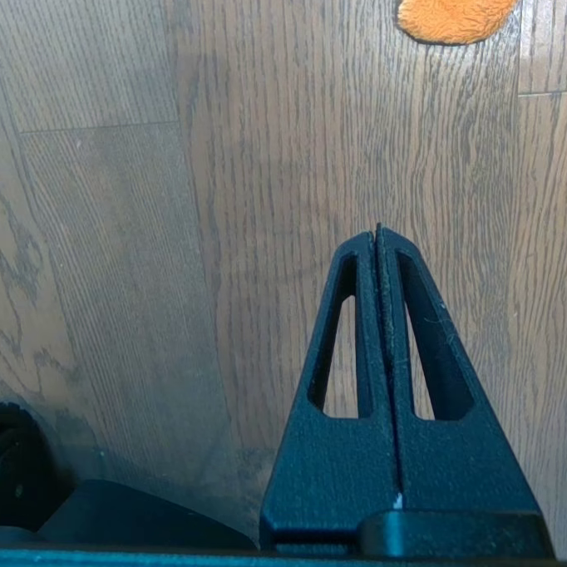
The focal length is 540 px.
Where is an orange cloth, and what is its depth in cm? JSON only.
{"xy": [457, 0], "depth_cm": 35.5}
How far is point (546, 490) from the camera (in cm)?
52.8
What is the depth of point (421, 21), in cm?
36.5
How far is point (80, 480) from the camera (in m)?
0.53
